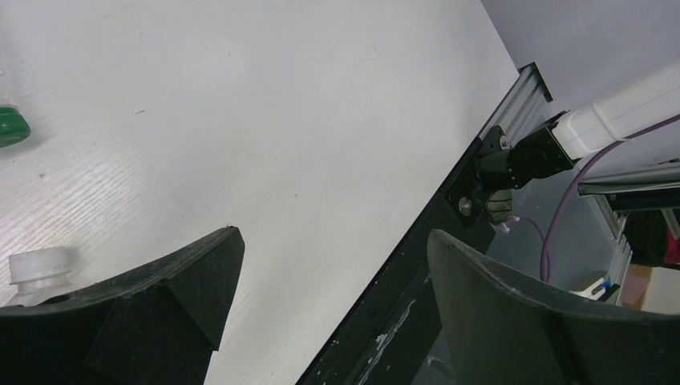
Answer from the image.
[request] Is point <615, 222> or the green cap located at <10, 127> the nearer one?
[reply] The green cap located at <10, 127>.
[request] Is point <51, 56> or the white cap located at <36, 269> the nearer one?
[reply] The white cap located at <36, 269>.
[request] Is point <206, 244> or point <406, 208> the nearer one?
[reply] Point <206, 244>.
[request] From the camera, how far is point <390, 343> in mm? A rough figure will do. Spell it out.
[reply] Four hundred thirty-nine millimetres.
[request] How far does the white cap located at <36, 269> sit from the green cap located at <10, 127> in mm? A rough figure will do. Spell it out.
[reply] Ninety-eight millimetres.
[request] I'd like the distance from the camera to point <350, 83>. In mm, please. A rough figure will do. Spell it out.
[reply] Four hundred forty-nine millimetres.
